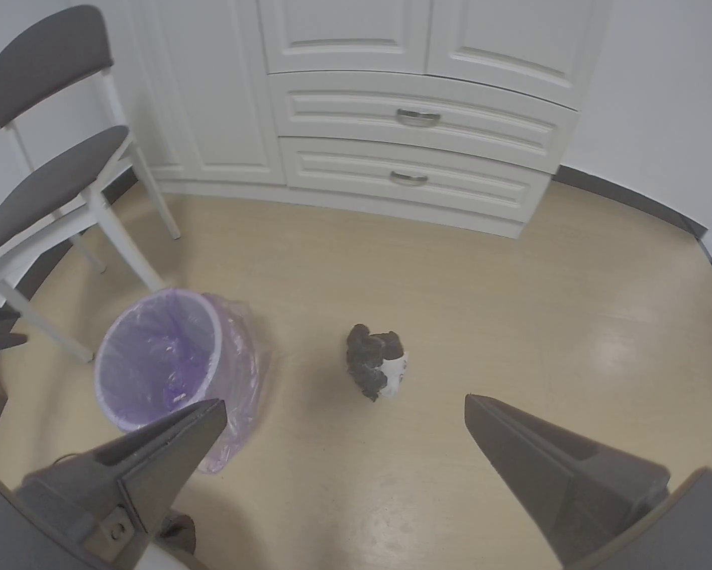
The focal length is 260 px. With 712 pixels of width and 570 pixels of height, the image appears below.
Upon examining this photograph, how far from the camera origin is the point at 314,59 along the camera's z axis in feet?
1.618

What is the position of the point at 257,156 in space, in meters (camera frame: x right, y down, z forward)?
(-0.319, -0.419, 0.757)

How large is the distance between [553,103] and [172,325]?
36.72 inches

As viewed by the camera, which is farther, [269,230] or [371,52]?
[269,230]

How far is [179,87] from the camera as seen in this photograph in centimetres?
57.8

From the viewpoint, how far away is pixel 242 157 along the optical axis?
0.769 metres

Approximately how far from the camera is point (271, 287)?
0.682 metres

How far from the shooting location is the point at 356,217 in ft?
2.821

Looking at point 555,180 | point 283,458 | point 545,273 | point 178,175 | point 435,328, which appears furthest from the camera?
point 555,180

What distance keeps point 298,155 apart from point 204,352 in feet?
2.027

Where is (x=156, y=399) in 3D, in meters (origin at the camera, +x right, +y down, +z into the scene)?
(-0.335, 0.199, 0.352)

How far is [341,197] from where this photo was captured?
0.843 metres

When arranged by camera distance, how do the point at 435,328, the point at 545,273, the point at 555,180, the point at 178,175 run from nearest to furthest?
the point at 435,328 < the point at 545,273 < the point at 178,175 < the point at 555,180

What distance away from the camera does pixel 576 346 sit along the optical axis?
57.0 cm

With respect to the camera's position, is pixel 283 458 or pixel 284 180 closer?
pixel 283 458

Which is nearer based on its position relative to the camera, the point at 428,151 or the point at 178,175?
the point at 428,151

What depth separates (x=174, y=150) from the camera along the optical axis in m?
0.776

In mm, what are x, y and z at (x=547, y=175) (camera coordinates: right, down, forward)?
(532, -292, 591)

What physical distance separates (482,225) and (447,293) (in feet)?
0.974

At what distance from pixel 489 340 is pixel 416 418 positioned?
261 mm

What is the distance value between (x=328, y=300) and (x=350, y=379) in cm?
20.8

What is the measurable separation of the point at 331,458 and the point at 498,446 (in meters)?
0.472

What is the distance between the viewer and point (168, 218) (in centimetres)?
73.0
